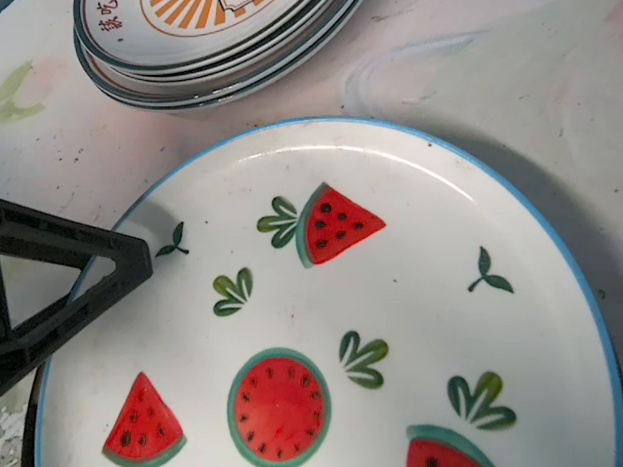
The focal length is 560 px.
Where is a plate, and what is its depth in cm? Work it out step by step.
Position in the image: (292, 426)
Opposite edges: (33, 407), (622, 404)
Size in the image = √((622 − 33)² + (407 − 404)²) = 589 px
Physical size ≈ 21.5 cm
Depth = focal length × physical size ÷ size in the image = 560 × 21.5 ÷ 589 = 20.4 cm
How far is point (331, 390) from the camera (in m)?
0.22
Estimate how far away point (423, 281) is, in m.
0.22
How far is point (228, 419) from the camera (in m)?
0.23
